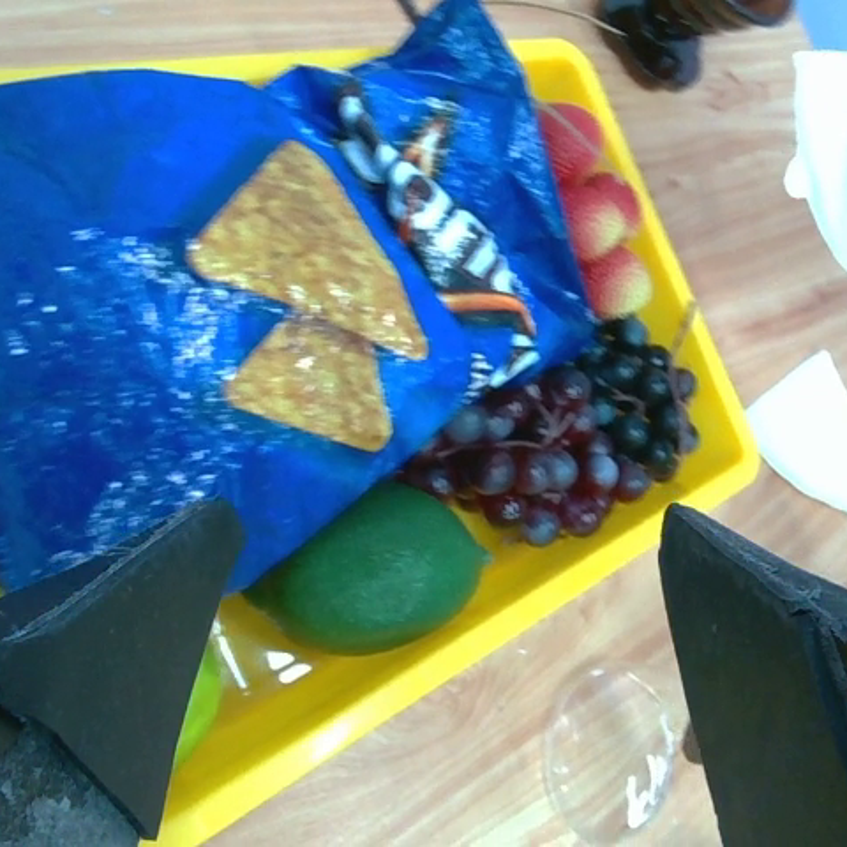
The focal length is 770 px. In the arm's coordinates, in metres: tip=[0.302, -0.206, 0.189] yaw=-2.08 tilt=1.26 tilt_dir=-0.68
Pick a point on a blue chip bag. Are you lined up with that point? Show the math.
Blue chip bag: pixel (196, 277)
Where the gripper would land if it went straight down: (271, 582)
Error right in the image ≈ -0.042 m
Error up in the image ≈ 0.068 m
Image right, in the arm's axes = (cos(yaw), sin(yaw)) = (cos(-2.08), sin(-2.08)) = (-0.487, -0.873)
Image up, in the arm's axes = (-sin(yaw), cos(yaw)) = (0.873, -0.487)
Move = error right × image right + error up × image up = -0.042 × (-0.487, -0.873) + 0.068 × (0.873, -0.487) = (0.080, 0.004) m
Goal = tip + move = (0.302, -0.206) + (0.080, 0.004) = (0.382, -0.202) m
Distance to move = √(0.080² + 0.004²) = 0.080 m
Lined up (within 0.02 m)? 0.080 ≥ 0.02, so no
